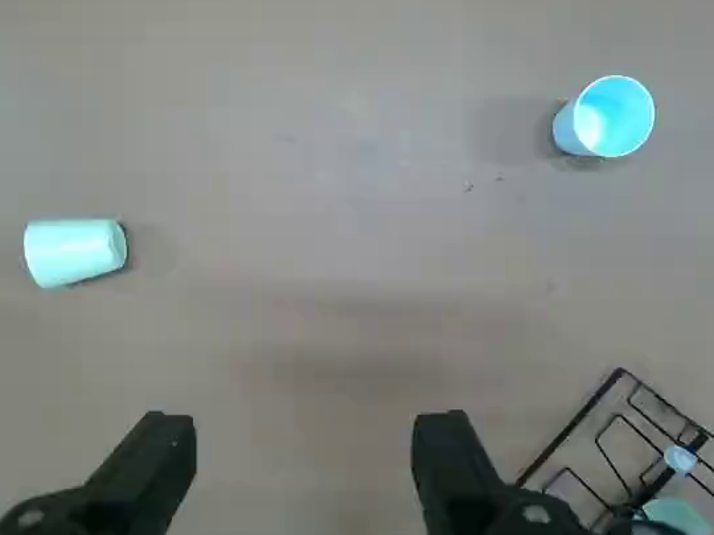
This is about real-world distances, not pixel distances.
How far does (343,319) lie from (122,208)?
286 millimetres

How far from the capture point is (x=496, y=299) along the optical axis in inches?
23.50

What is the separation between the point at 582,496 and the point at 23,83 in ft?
2.670

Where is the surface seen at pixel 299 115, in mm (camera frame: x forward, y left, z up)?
(570, 65, 171)

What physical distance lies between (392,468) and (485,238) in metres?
0.297

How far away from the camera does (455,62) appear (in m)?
0.565

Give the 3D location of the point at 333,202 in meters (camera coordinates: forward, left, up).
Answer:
(0.582, 0.027, 0.074)

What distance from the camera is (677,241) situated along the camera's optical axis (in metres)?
0.591

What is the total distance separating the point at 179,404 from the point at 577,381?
47.4cm

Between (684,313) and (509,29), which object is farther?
(684,313)

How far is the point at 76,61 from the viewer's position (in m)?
0.561

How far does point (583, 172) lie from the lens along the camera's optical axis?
58.0 centimetres

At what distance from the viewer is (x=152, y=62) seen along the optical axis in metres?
0.562

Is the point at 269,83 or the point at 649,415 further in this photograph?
the point at 649,415

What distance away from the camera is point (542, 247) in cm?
59.0

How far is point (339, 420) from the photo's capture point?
613 millimetres

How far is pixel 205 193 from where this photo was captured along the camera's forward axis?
0.579 meters

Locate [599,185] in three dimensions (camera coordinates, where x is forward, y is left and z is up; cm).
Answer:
(58.2, -27.3, 9.3)

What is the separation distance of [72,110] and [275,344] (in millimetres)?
356

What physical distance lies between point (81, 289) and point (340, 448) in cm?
36.2
